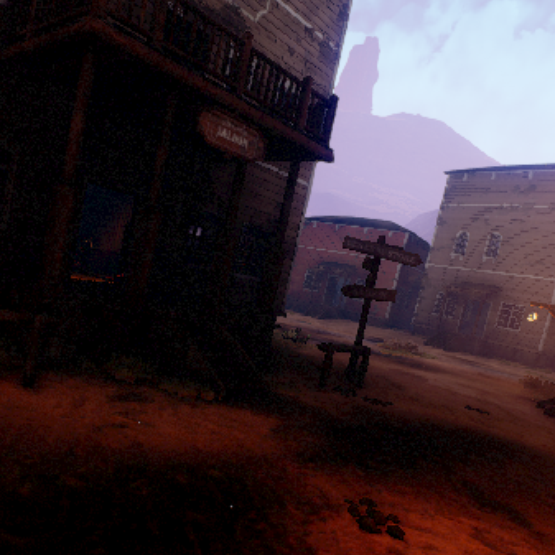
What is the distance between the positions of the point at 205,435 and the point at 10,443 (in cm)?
226

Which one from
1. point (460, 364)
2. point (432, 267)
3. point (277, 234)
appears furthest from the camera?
point (432, 267)

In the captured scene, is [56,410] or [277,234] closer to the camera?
[56,410]

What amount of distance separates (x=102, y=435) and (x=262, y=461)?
1718 millimetres

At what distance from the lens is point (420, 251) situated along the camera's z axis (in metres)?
42.5

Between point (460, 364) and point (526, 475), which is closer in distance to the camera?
point (526, 475)

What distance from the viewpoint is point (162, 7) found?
26.0 feet

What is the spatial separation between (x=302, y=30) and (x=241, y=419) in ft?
39.9

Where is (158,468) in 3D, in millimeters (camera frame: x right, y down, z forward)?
(-1116, 1791, 4658)

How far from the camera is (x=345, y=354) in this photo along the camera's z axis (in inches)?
711

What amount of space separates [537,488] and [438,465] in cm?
124

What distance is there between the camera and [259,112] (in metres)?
9.77

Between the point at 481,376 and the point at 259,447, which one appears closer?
the point at 259,447

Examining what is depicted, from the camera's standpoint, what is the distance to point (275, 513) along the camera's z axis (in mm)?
4356

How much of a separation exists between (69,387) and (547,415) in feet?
40.1

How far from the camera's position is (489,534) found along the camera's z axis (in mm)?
5117

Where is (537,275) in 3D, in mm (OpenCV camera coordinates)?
(14216, 156, 32502)

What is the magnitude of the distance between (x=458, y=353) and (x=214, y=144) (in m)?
26.1

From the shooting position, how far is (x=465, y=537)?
486 cm

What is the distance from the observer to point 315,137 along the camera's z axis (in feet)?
39.2

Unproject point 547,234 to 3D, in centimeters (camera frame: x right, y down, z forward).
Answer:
(1465, -213, 3259)

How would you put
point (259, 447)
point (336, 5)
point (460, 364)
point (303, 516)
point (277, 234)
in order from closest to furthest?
point (303, 516)
point (259, 447)
point (277, 234)
point (336, 5)
point (460, 364)

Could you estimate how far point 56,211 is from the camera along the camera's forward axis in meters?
7.42
